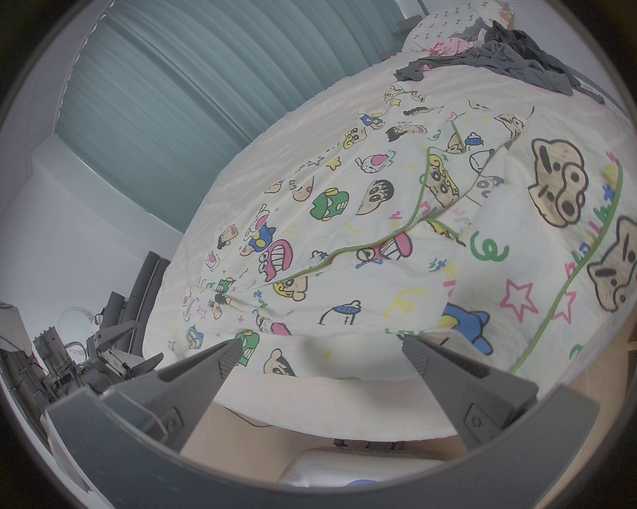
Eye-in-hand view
Which one is farther, camera-wise: the point at x=339, y=241 or the point at x=296, y=150?
The point at x=296, y=150.
How far back from the lens is the point at x=371, y=325? Roughly is fine.
10 centimetres.
How far apart are the point at x=326, y=414 and the point at x=339, y=241 in real space, point to point? Roughly is fine.
14 centimetres.
